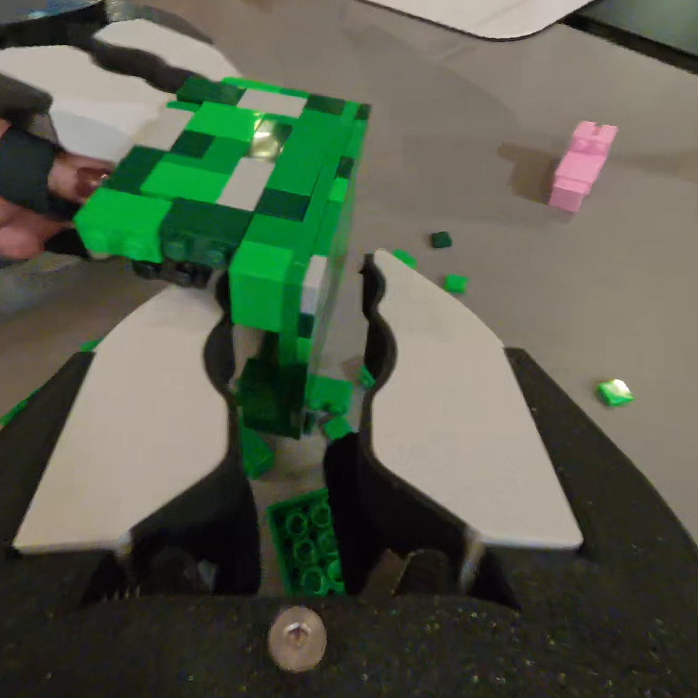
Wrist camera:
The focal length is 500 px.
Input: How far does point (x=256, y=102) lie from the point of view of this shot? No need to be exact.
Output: I'd estimate 12 cm.
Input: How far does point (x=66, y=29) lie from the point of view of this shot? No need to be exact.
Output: I'd estimate 16 cm.
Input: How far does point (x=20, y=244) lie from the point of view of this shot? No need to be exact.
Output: I'd estimate 21 cm.
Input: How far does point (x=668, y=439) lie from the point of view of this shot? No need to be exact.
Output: I'd estimate 18 cm.
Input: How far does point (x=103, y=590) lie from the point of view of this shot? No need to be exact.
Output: I'd estimate 6 cm.
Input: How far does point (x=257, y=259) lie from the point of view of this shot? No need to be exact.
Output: I'd estimate 9 cm.
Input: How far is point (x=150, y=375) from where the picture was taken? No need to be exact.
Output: Looks like 9 cm.
